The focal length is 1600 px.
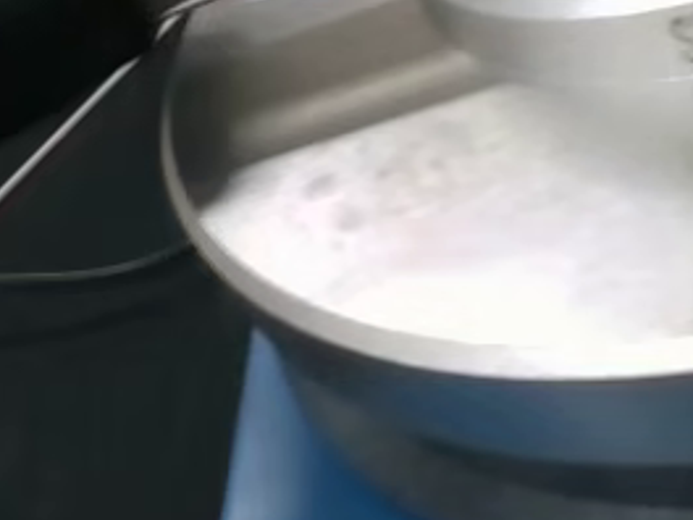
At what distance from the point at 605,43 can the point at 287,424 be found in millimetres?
65

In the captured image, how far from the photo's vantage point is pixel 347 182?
15.4 centimetres

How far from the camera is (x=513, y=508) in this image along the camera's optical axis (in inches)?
5.84

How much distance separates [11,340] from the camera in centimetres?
34.1

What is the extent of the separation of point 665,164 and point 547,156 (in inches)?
0.48

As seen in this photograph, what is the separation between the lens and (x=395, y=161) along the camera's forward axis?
6.02 inches

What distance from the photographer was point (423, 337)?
0.134 meters

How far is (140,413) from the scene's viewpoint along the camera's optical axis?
0.999 feet

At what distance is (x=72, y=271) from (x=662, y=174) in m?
0.229

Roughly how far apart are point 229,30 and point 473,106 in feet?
0.140

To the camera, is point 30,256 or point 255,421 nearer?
point 255,421

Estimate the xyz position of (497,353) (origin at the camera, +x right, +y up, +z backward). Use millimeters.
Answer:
(12, -7, -129)

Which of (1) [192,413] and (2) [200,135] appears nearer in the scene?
(2) [200,135]

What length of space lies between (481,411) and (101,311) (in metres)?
0.211

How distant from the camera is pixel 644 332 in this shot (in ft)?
0.403

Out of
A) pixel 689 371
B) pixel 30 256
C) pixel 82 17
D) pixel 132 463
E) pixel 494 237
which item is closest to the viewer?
pixel 689 371

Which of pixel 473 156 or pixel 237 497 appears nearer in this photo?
pixel 473 156

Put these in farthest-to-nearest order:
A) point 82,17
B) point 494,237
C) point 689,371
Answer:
point 82,17 → point 494,237 → point 689,371

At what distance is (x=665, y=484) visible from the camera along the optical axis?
0.446 feet

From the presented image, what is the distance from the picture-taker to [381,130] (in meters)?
0.158

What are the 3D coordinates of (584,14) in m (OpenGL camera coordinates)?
(0.021, 0.022, -0.141)

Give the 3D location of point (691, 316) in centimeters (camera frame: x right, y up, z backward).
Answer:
(2.6, -0.4, -12.2)
